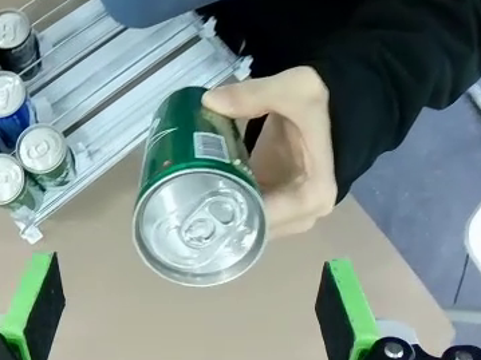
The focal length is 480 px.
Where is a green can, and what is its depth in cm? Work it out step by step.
Location: (198, 208)
Opposite edges: (140, 186), (256, 186)
Size in pixels = 256 - 140 = 116 px
Real size ≈ 4.2 cm
Depth = focal length * real size / size in pixels = 480 * 4.2 / 116 = 17.4 cm
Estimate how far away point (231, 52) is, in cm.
67.8
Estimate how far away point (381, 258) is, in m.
0.628
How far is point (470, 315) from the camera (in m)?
0.891
